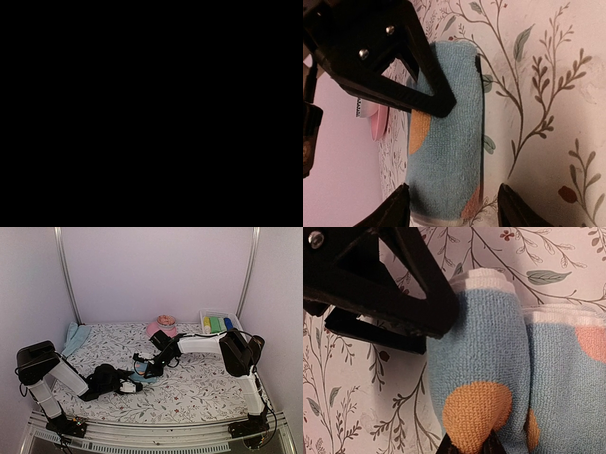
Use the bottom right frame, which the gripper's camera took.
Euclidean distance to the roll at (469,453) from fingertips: 0.024 metres
